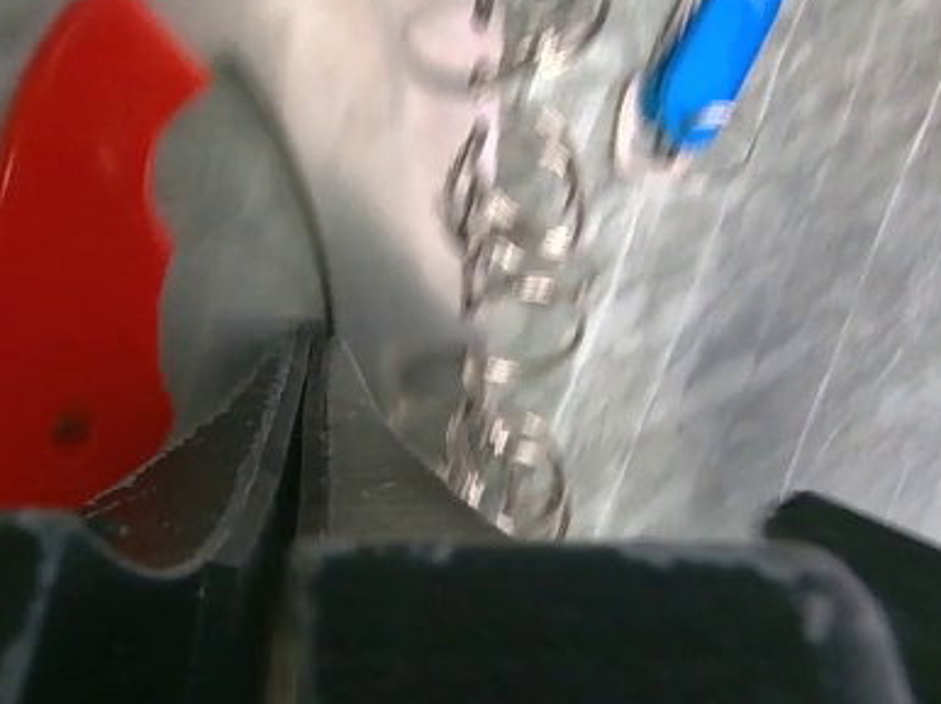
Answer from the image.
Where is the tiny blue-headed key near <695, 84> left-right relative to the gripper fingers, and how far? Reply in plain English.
Approximately 73 mm right.
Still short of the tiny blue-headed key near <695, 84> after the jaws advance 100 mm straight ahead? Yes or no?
No.
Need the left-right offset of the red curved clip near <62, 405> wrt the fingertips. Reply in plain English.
For the red curved clip near <62, 405>: 32 mm left.
